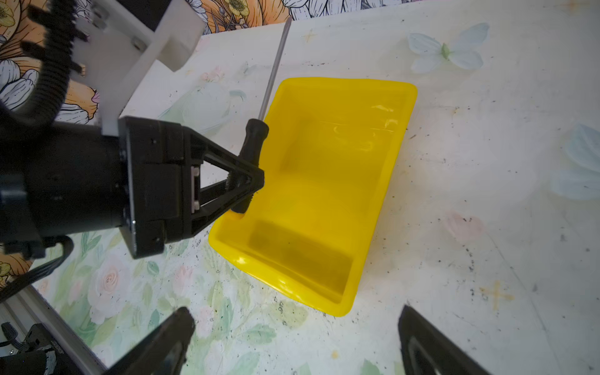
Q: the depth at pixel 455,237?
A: The depth is 9.1 in.
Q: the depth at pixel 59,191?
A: The depth is 3.9 in.
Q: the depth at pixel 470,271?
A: The depth is 8.5 in.
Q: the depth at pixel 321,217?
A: The depth is 11.5 in.
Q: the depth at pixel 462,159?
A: The depth is 10.0 in.
